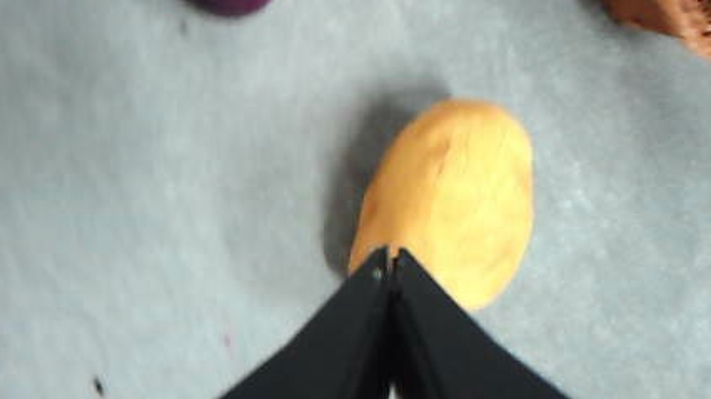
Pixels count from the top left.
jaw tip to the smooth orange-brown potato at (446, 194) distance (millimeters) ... 128
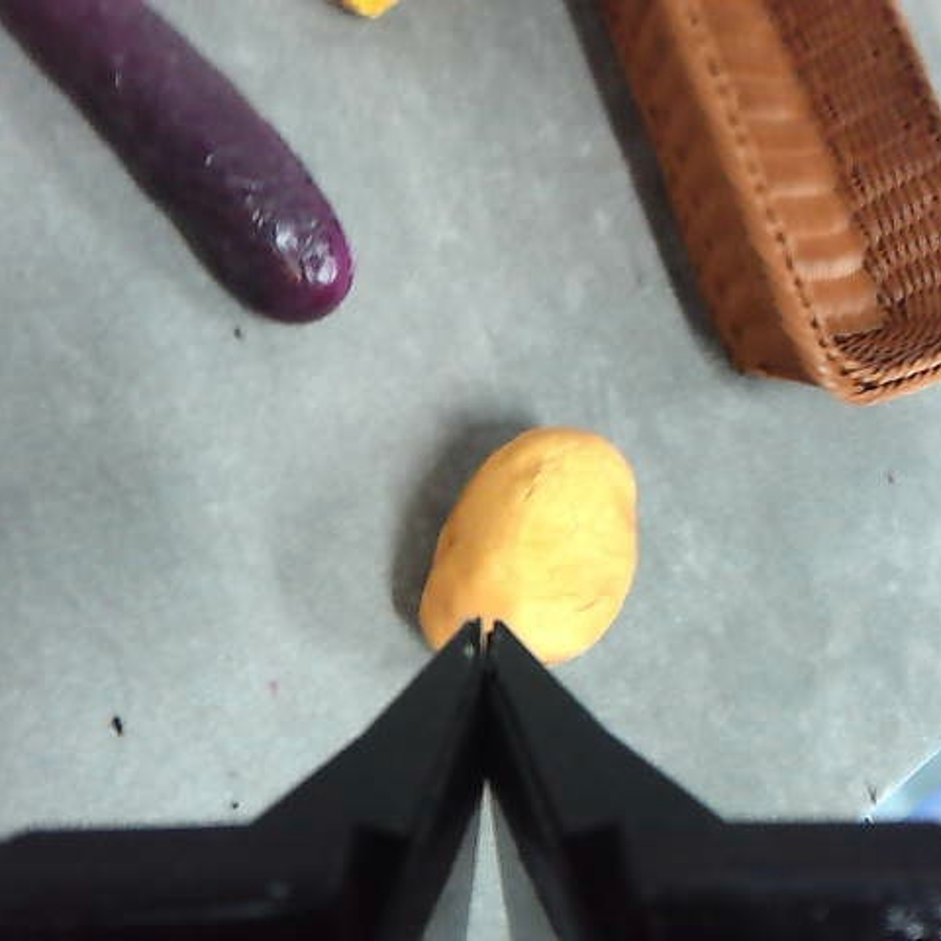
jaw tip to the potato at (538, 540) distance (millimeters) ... 129
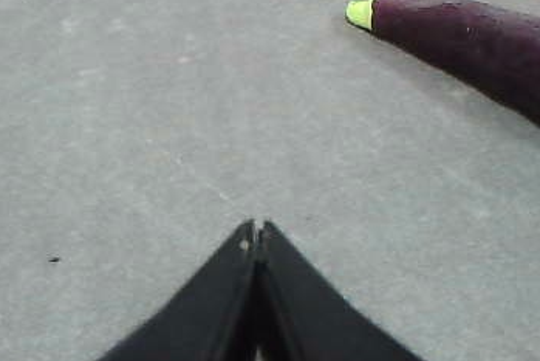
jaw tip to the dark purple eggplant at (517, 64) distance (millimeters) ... 216
